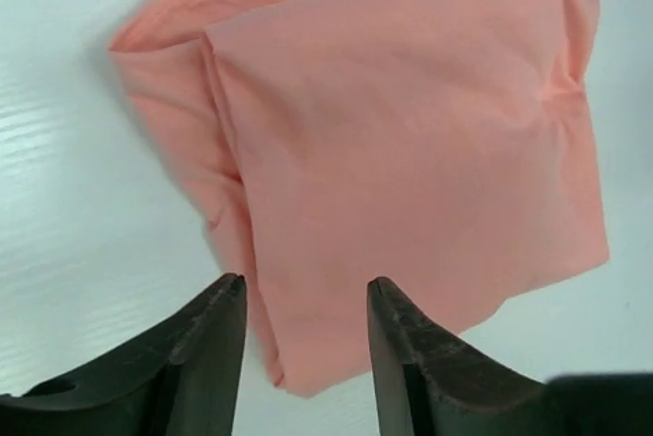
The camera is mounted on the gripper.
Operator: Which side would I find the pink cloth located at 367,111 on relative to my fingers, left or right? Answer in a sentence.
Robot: The lateral correction needed for the pink cloth located at 367,111 is to the right.
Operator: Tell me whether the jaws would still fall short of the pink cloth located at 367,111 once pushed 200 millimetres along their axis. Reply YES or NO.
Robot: NO.
